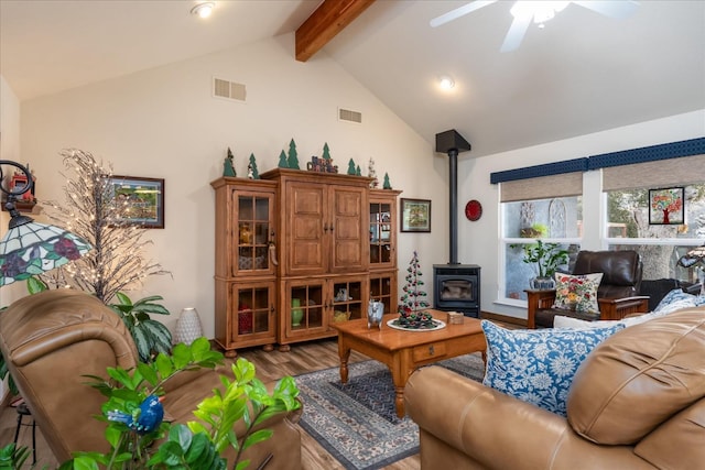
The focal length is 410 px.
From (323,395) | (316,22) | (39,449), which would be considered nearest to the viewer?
(39,449)

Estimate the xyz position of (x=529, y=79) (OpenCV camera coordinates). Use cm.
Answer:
(180, -158, 414)

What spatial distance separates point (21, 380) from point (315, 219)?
323cm

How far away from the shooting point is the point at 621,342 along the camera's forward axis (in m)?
1.02

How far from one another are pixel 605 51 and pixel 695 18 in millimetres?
623

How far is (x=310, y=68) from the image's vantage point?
4.91m

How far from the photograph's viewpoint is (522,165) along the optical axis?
5.14 metres

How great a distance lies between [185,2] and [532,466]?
11.1ft

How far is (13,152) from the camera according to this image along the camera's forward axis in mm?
3135

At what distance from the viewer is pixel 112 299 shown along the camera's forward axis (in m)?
3.75

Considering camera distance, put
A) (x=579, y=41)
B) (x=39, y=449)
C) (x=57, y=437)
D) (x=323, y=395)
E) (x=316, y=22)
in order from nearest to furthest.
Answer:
(x=57, y=437) < (x=39, y=449) < (x=323, y=395) < (x=579, y=41) < (x=316, y=22)

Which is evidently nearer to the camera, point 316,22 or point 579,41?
point 579,41

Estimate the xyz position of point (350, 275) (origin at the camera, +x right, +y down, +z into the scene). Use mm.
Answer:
(-18, 452, 4500)

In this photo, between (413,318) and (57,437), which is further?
(413,318)

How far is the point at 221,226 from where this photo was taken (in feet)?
13.2

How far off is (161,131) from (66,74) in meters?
0.87

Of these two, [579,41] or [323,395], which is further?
[579,41]

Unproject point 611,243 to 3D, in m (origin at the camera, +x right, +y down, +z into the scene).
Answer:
(2.81, 0.10, 4.40)

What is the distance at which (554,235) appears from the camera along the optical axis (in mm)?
4965

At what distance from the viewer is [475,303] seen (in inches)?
200

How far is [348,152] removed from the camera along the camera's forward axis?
5172 millimetres

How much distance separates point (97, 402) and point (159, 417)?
97 cm

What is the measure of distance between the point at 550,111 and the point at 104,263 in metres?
4.59
